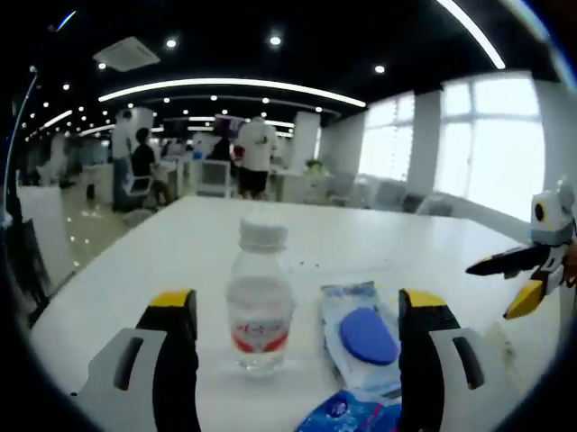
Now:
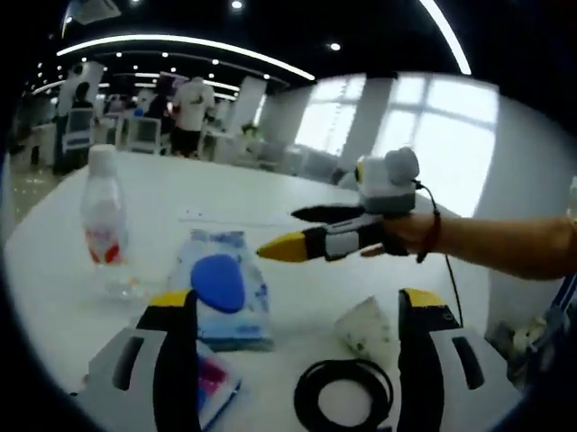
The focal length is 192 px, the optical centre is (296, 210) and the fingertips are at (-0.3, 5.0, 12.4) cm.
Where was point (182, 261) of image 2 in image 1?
[326, 322]
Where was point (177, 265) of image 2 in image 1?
[323, 327]
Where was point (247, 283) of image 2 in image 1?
[392, 333]
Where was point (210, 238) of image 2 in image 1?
[344, 293]
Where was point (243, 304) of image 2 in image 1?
[397, 355]
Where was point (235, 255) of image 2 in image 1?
[372, 306]
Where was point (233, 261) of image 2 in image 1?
[373, 313]
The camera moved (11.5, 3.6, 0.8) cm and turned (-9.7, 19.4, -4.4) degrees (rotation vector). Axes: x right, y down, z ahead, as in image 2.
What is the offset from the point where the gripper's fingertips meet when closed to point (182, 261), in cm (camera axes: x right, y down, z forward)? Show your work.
Match in image 1: (326, 322)
Lens distortion: too large to triangulate
Estimated depth ≈ 23.8 cm
Right of the camera ≈ -16.7 cm
Down from the camera ≈ 7.4 cm
Offset = (right, down, depth) − fingertips = (-16.7, 7.4, 23.8) − (-0.3, 5.0, 12.4) = (-16.4, 2.4, 11.4) cm
Between the fingers? no
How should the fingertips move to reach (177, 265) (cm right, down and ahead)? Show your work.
Match in image 1: (323, 327)
Lens distortion: too large to triangulate
Estimated depth ≈ 23.1 cm
Right of the camera ≈ -17.3 cm
Down from the camera ≈ 7.9 cm
Offset = (right, down, depth) − fingertips = (-17.3, 7.9, 23.1) − (-0.3, 5.0, 12.4) = (-17.0, 2.9, 10.7) cm
Between the fingers? no
